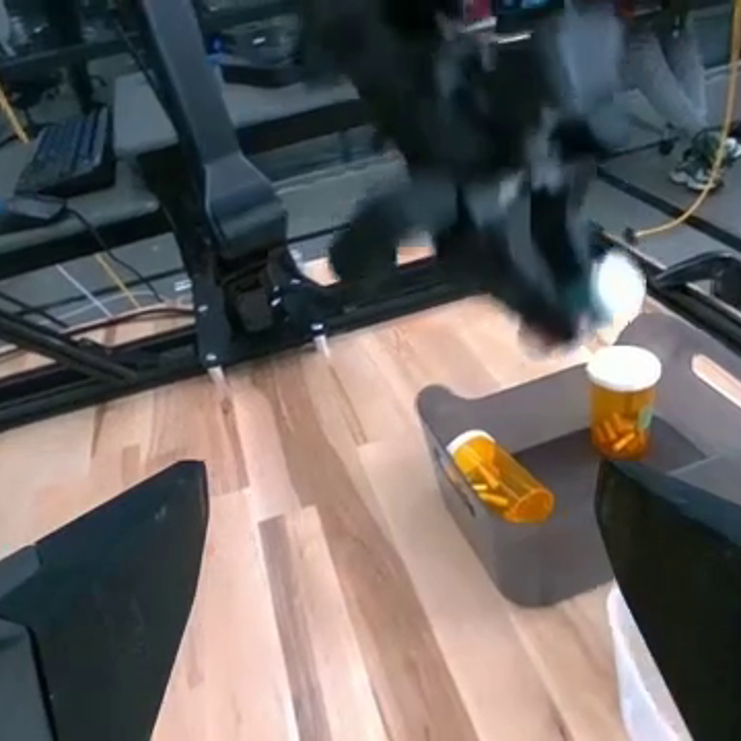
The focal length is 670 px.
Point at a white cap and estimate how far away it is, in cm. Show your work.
Position in the image: (624, 369)
Edges: (587, 369), (659, 369)
Apparent span = 659 - 587 = 72 px
Real span ≈ 4.6 cm
Distance from the camera = focal length * real span / apparent span = 670 * 4.6 / 72 = 42.8 cm
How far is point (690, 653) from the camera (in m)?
0.082
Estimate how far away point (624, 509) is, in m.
0.096
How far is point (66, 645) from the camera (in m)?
0.064
